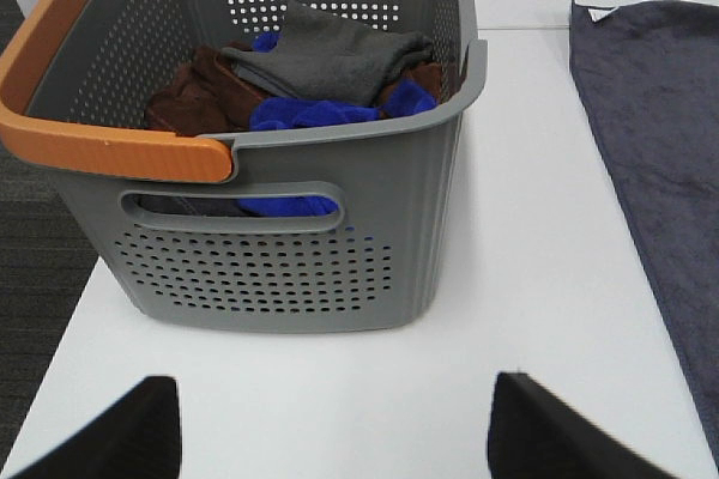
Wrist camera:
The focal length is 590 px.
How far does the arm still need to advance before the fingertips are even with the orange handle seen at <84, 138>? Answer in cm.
18.1cm
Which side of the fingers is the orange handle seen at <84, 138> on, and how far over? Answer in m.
0.114m to the left
